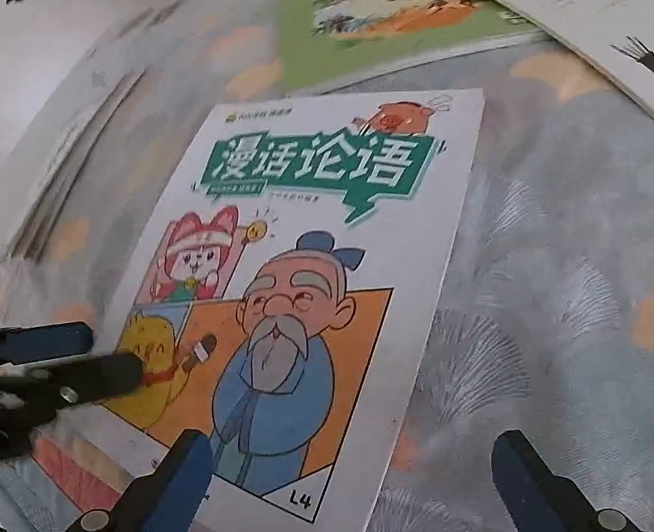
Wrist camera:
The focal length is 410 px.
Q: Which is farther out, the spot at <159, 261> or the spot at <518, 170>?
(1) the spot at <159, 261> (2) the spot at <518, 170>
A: 1
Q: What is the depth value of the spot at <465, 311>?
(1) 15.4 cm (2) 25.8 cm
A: 1
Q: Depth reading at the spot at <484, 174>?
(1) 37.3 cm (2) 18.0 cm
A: 2
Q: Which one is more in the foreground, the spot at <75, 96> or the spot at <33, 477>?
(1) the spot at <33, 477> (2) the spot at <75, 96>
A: 1
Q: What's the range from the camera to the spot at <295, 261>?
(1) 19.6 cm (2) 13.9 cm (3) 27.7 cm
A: 1
